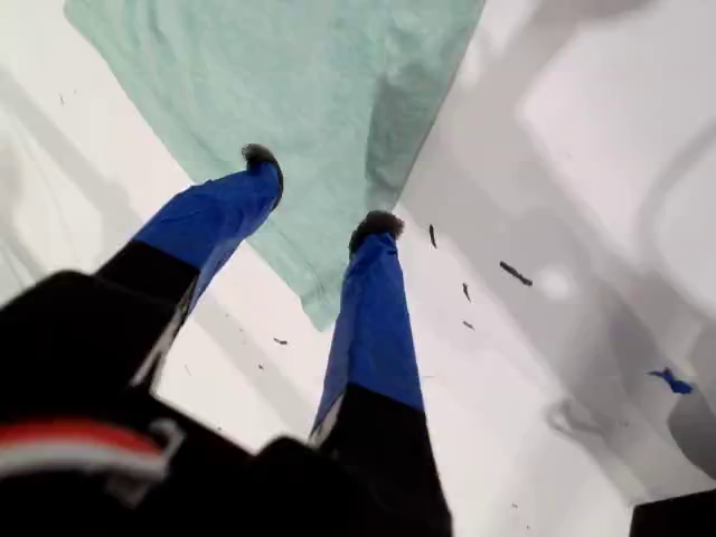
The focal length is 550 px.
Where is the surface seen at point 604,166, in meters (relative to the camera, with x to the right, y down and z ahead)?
(0.079, -0.032, 0.175)

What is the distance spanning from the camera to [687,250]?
17.0 centimetres

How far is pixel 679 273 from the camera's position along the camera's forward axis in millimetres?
174

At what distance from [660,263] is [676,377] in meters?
0.04

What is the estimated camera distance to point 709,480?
198 millimetres

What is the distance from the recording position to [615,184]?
6.87 inches

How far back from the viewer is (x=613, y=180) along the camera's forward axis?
6.87 inches

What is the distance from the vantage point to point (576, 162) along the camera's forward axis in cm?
17.9

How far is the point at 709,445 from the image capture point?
19.4 cm

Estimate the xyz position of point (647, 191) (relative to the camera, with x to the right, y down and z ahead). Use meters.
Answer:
(0.090, -0.024, 0.170)

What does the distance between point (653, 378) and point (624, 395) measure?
0.044ft

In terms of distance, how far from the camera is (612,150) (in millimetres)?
172
